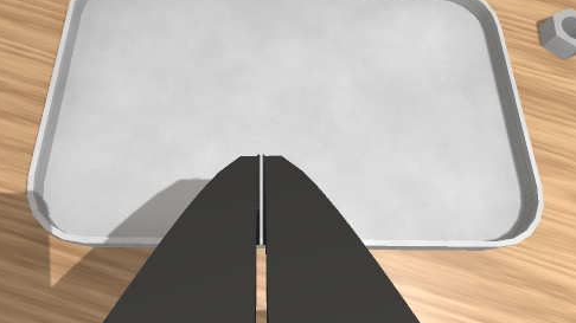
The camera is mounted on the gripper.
The three-part move needed to put the fingertips on the nut is 194 millimetres right, 7 millimetres up and 137 millimetres forward.
